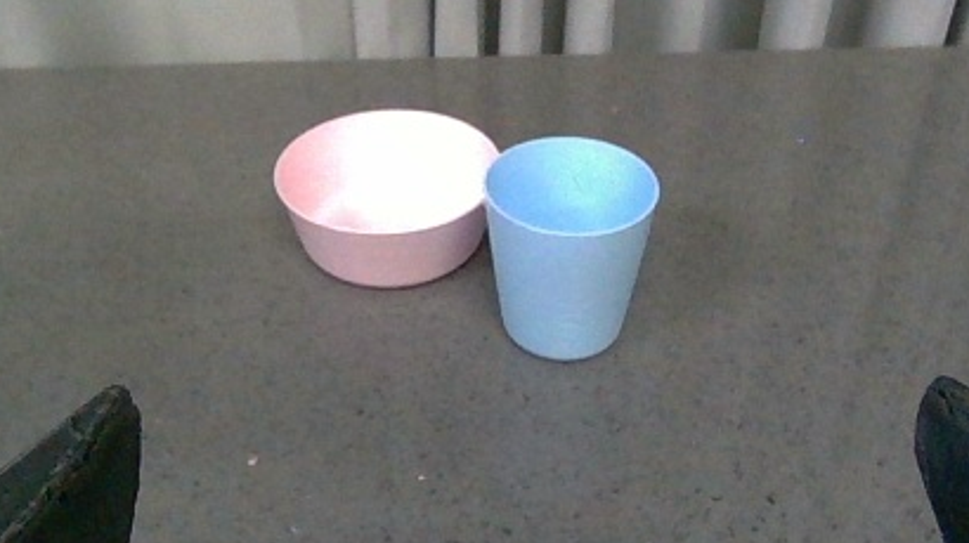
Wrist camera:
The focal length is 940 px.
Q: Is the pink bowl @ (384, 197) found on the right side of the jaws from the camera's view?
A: No
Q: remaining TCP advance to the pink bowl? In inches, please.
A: 15.7
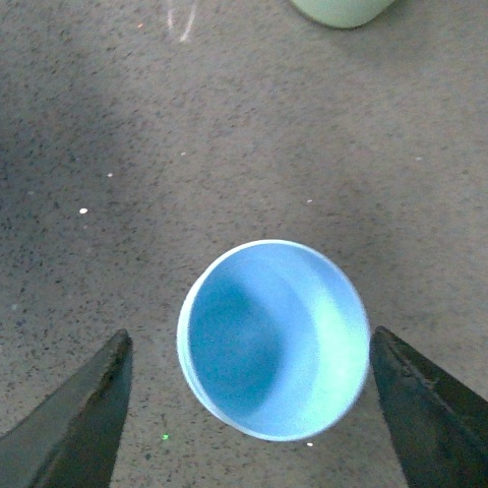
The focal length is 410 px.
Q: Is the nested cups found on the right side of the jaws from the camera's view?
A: Yes
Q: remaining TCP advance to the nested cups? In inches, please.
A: 4.0
